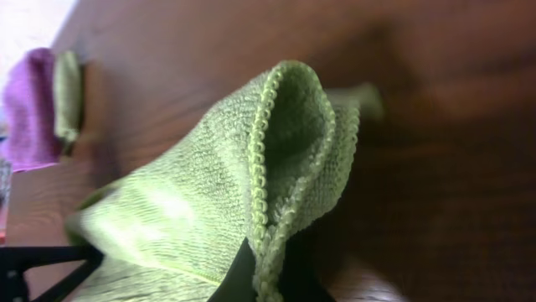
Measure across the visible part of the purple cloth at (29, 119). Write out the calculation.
Actual size ≈ 14.5 cm
Edge pixels: (24, 57), (33, 168)
Apparent size = √((33 - 24)² + (168 - 57)²) = 111 px
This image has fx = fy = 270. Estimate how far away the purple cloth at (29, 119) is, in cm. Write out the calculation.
Depth = focal length × actual size / apparent size = 270 × 14.5 / 111 = 35.3 cm
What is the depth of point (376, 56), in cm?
10.7
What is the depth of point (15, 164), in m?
0.362
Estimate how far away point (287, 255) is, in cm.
7.2
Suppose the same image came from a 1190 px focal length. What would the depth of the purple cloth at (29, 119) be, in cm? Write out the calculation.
Depth = focal length × actual size / apparent size = 1190 × 14.5 / 111 = 155.5 cm
